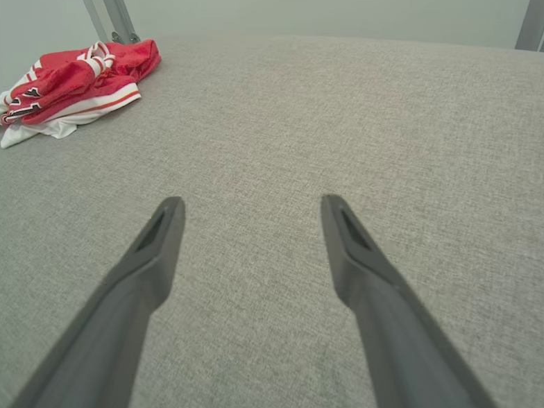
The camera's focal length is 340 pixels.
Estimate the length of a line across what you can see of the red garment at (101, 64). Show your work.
Real span ≈ 17.6 cm
Endpoints: (6, 103), (154, 44)
Apparent span = sqrt((154 - 6)^2 + (103 - 44)^2) = 159 px
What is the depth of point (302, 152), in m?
0.256
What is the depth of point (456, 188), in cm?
20.5
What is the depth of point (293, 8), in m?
0.746
